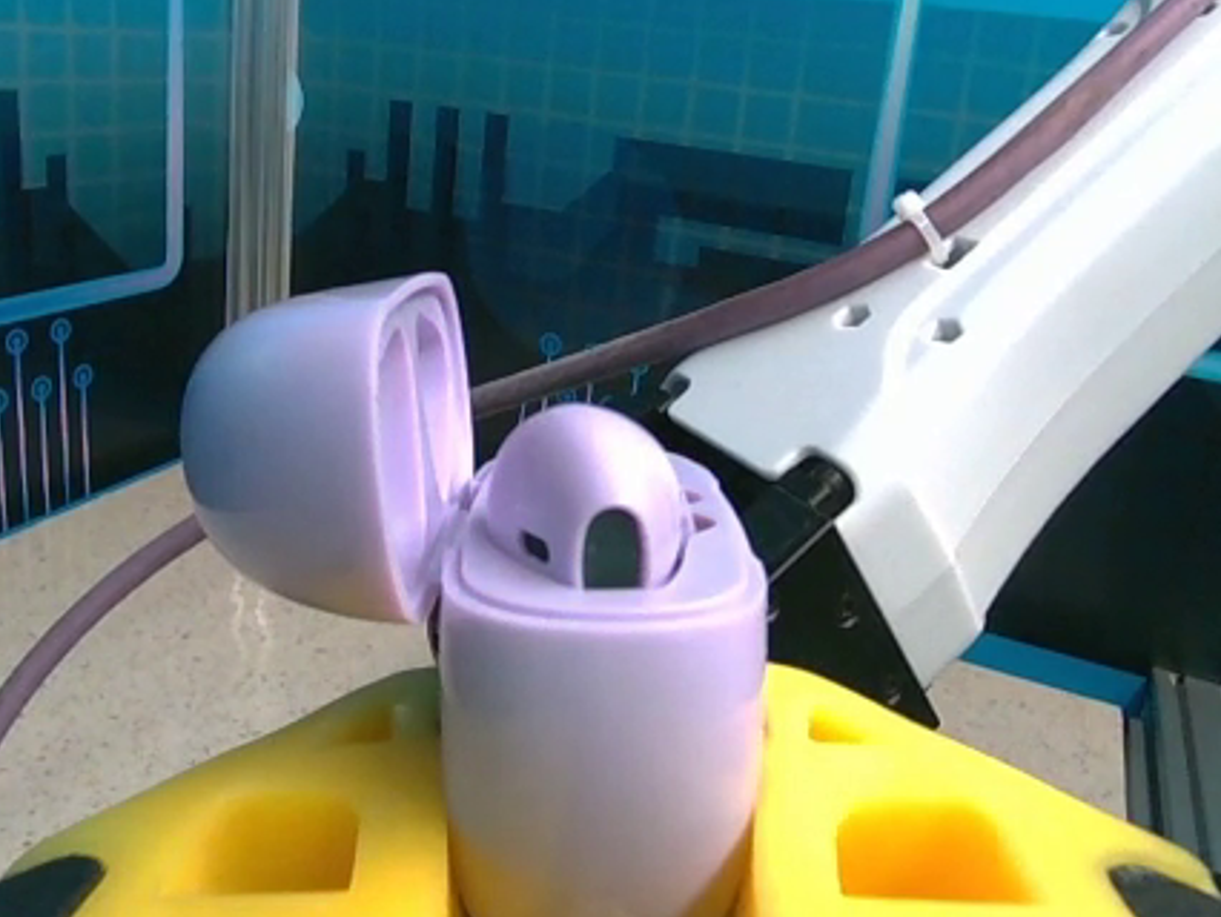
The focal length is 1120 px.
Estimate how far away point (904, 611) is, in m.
0.185
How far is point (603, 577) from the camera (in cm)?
6.4
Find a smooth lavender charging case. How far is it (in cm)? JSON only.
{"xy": [589, 568], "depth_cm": 6.4}
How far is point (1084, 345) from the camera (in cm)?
20.1
